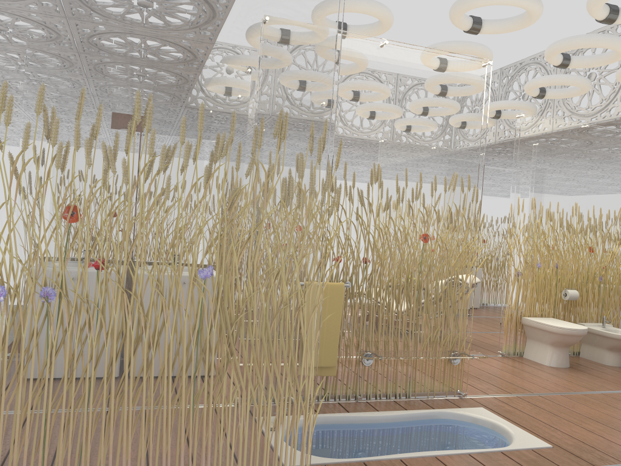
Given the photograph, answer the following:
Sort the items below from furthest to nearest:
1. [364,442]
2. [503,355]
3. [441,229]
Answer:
[503,355] > [441,229] > [364,442]

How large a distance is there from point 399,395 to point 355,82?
2286 mm

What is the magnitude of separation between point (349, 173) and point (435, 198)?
712 millimetres

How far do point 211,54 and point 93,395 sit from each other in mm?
1458

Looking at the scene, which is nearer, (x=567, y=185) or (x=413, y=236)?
(x=413, y=236)

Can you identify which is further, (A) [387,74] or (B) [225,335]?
(A) [387,74]

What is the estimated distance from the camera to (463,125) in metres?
4.06

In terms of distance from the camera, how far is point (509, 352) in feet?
18.9

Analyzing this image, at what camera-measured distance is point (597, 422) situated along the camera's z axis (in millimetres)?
3808

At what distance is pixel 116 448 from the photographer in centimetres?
216

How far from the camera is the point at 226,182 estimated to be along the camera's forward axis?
2268 millimetres

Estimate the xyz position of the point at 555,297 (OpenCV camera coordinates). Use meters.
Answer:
(2.70, 0.71, 5.94)

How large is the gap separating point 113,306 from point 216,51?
1122mm

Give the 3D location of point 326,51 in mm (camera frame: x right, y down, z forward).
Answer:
(71, -806, 2388)

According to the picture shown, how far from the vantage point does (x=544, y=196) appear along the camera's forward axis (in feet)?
19.2

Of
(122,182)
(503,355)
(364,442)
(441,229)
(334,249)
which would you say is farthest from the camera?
(503,355)

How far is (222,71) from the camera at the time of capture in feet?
7.37

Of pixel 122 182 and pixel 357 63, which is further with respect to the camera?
pixel 357 63

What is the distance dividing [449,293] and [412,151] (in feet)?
3.63

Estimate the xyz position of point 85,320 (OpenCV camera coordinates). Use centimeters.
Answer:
(-88, 34, 211)

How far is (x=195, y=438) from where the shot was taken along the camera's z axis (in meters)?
2.26

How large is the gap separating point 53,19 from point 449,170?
2.86 m

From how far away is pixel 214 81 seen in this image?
224cm
